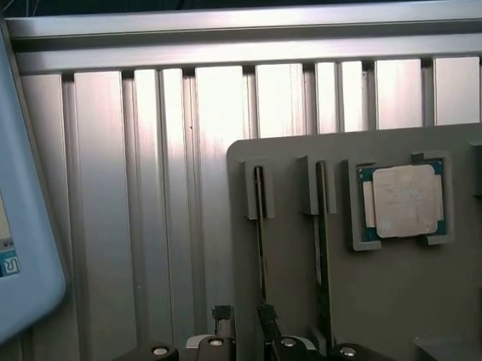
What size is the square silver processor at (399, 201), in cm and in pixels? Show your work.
True size ≈ 4.8 cm
Edges: (364, 204), (441, 198)
Size in the image = √((441 - 364)² + (204 - 198)²) = 77 px
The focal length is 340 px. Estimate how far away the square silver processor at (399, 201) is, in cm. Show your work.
Depth = focal length · true size / size in the image = 340 · 4.8 / 77 = 21.2 cm
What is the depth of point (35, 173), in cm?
19.6
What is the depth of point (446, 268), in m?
0.221
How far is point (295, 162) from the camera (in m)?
0.219
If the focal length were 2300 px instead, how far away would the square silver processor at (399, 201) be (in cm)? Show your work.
Depth = focal length · true size / size in the image = 2300 · 4.8 / 77 = 143.4 cm
